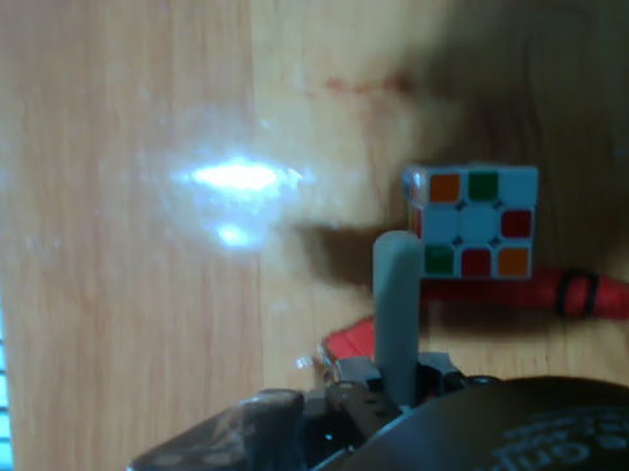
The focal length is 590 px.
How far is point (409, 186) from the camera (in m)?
0.335
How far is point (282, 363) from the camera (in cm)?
37.2
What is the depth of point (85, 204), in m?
0.361
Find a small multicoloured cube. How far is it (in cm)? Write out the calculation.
Location: (472, 202)
Edges: (471, 166), (471, 278)
Apparent size = 278 − 166 = 112 px
True size ≈ 5.6 cm
Depth = focal length × true size / apparent size = 590 × 5.6 / 112 = 29.5 cm
